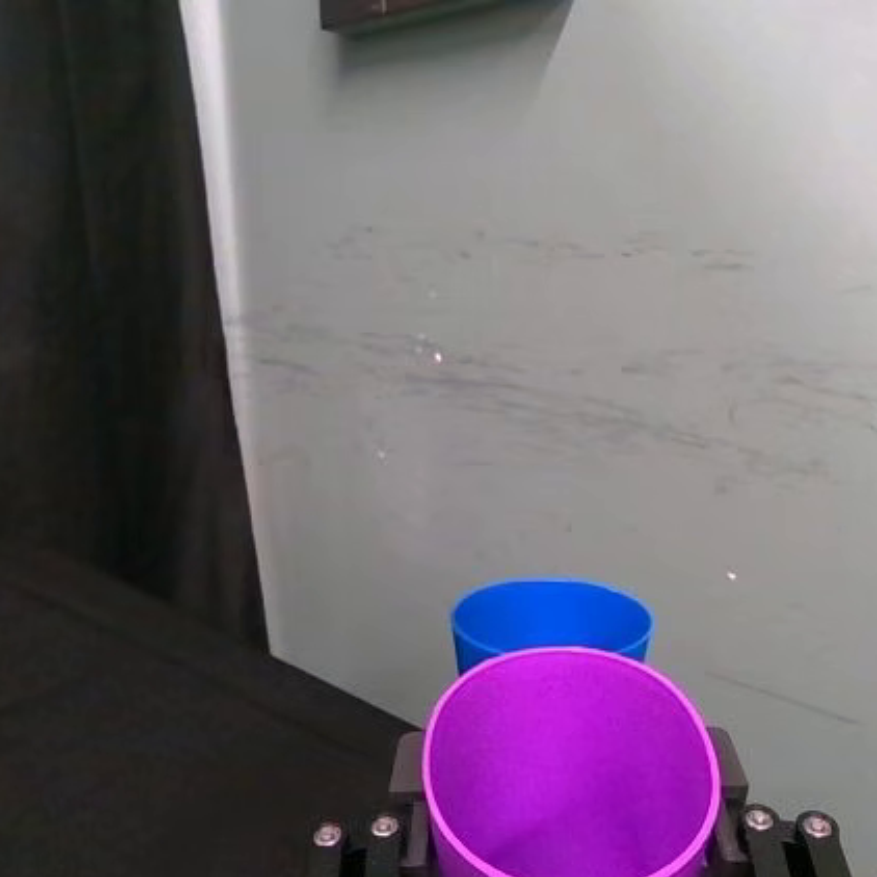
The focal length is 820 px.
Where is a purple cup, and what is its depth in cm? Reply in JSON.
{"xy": [568, 759], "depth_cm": 17.0}
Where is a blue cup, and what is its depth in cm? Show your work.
Pixel: (516, 614)
Endpoints: (451, 629), (650, 615)
Size in the image = sqrt((650 - 451)^2 + (629 - 615)^2) = 199 px
True size ≈ 6.5 cm
Depth = focal length * true size / size in the image = 820 * 6.5 / 199 = 26.8 cm
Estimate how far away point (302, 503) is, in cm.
101.5
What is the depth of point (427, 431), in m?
0.844
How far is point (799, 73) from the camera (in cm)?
54.0
